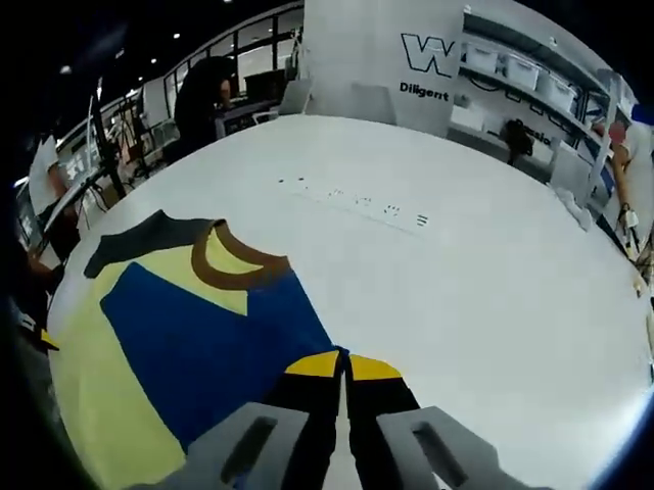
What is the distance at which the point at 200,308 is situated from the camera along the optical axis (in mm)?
164

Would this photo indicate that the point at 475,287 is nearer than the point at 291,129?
Yes

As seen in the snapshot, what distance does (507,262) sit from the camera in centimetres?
22.0

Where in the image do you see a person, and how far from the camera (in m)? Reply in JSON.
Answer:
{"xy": [204, 97], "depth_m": 1.096}

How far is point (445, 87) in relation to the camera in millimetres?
1495

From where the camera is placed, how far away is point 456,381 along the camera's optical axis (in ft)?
0.429

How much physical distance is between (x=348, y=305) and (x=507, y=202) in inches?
16.05

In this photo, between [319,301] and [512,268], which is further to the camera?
[512,268]

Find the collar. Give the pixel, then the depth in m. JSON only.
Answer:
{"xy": [231, 271], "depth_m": 0.198}

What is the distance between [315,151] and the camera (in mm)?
445

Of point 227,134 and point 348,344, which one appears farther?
point 227,134

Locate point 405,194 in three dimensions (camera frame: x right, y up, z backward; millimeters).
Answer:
(104, 96, -317)

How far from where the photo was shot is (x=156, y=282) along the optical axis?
0.180 m

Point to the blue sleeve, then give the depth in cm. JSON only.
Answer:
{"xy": [204, 348], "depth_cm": 13.7}

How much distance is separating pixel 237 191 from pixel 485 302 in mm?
383

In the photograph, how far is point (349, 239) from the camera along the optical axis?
24.0cm

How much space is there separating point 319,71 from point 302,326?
8.372 ft

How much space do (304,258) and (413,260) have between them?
0.115m

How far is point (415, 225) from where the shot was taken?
0.862 feet

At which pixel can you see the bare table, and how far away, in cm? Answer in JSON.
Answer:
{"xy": [492, 295], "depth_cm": 18.7}

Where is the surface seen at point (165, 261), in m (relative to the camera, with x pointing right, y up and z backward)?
(-0.215, -0.007, -0.203)
